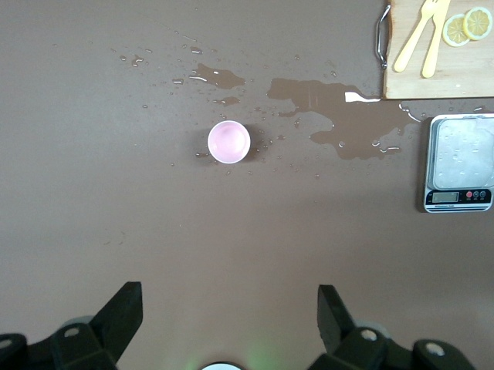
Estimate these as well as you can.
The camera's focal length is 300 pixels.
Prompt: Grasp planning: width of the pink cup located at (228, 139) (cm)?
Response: 7.6cm

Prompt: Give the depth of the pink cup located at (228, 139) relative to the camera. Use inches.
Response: 22.3in

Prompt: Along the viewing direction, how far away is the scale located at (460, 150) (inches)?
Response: 23.2in

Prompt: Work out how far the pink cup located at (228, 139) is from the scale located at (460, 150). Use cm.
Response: 45.9cm

